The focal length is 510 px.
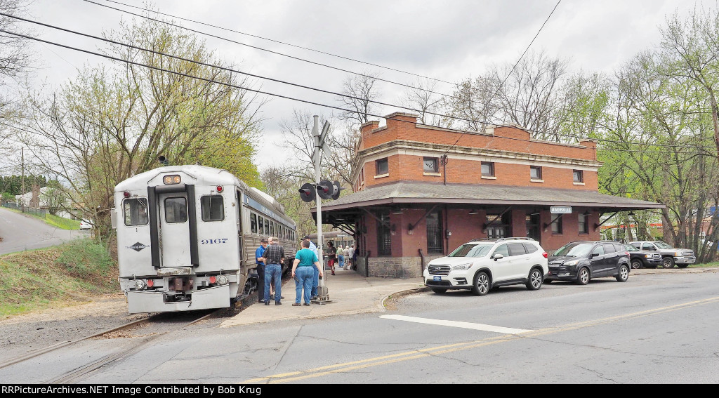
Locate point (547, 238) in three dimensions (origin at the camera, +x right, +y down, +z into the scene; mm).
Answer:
(9740, 2039, 26641)

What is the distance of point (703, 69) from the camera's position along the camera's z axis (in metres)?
28.4

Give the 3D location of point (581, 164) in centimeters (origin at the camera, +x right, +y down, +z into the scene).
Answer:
(1297, -201, 3008)

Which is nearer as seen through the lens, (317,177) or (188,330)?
(188,330)

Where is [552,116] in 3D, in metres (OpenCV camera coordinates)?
(16.38, -6.96, 43.50)

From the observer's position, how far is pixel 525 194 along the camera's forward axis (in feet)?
81.7

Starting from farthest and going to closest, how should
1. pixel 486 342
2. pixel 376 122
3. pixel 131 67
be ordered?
pixel 376 122, pixel 131 67, pixel 486 342

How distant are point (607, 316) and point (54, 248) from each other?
1942cm

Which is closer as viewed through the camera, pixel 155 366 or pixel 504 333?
pixel 155 366

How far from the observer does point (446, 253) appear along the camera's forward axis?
22.8 metres

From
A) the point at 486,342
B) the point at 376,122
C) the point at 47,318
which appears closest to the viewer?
the point at 486,342

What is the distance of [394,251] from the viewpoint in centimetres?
2170

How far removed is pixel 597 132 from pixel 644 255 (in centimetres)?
1205

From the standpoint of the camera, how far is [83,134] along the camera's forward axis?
66.9ft

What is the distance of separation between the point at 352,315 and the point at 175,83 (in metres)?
14.2

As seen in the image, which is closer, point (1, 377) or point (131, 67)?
point (1, 377)

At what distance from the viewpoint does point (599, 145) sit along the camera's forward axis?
3878cm

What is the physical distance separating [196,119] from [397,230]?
940 centimetres

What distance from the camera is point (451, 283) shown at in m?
14.9

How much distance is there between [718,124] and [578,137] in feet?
34.5

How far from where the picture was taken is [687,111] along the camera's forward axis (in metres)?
30.3

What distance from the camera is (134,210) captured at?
11461 mm

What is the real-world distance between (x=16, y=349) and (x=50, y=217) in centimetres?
4994
